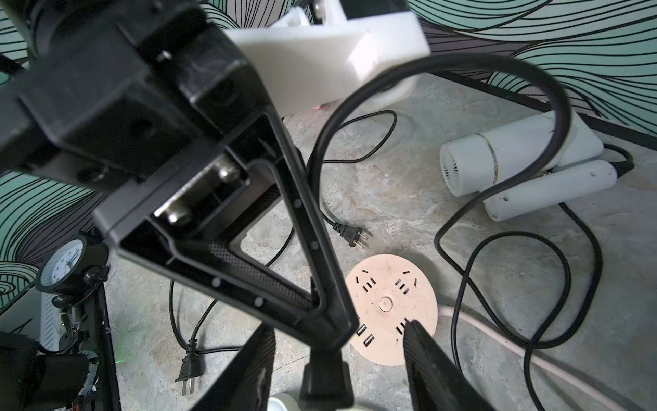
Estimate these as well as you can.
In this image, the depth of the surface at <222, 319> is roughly 33.7 centimeters.
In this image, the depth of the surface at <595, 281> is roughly 23.4 centimeters.
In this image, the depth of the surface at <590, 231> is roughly 25.6 centimeters.
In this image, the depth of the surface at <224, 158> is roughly 7.4 centimeters.
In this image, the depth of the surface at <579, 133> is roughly 26.3 centimeters.
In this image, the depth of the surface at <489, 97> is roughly 37.6 centimeters.
